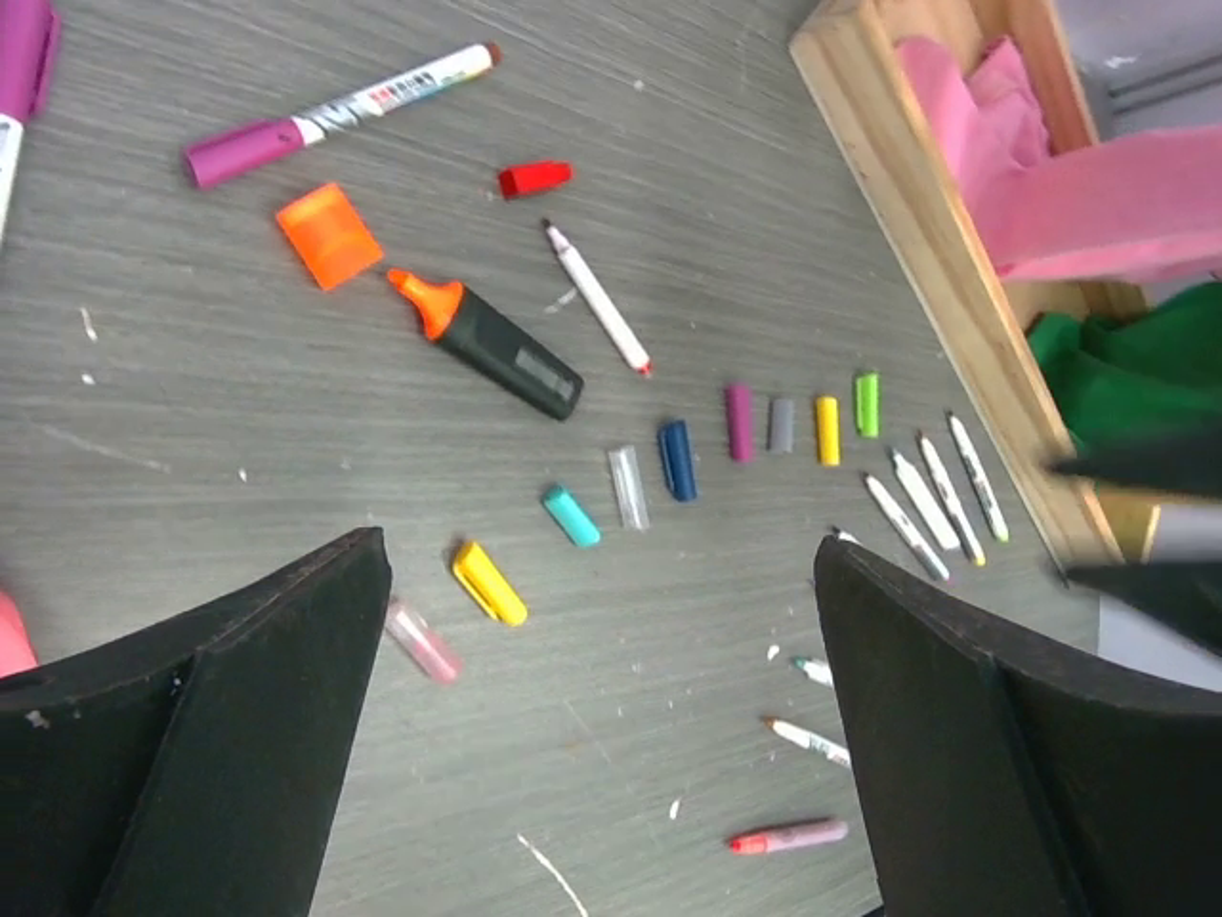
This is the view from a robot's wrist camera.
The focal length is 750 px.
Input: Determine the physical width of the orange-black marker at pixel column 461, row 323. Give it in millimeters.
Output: 25 mm
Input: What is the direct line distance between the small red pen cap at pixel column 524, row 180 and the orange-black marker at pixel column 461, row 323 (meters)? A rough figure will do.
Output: 0.07 m
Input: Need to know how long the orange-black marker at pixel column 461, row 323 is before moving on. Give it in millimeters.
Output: 98 mm
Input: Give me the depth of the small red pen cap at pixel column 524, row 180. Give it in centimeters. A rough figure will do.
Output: 32 cm
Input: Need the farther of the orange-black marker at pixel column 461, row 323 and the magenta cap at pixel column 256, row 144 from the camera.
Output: the orange-black marker
